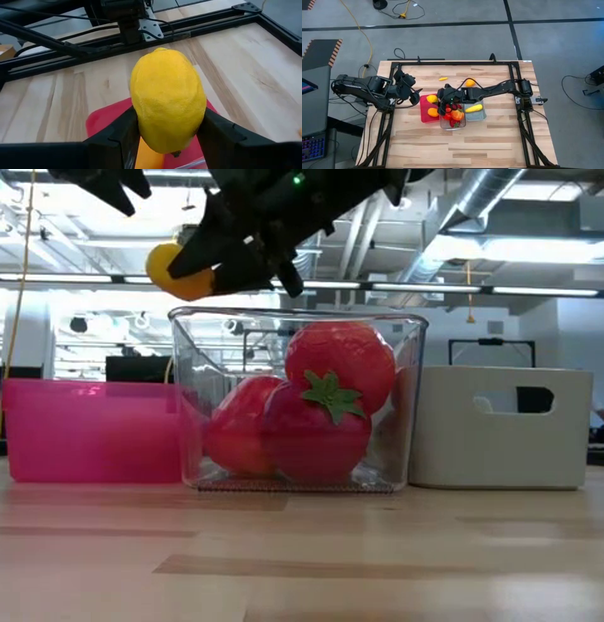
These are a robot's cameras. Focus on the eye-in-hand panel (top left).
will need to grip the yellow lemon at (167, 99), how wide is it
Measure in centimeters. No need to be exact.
Around 4 cm, I'd say.

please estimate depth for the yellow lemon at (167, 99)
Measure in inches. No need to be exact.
It's 3 in away.

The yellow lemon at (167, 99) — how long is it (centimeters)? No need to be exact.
My estimate is 6 cm.

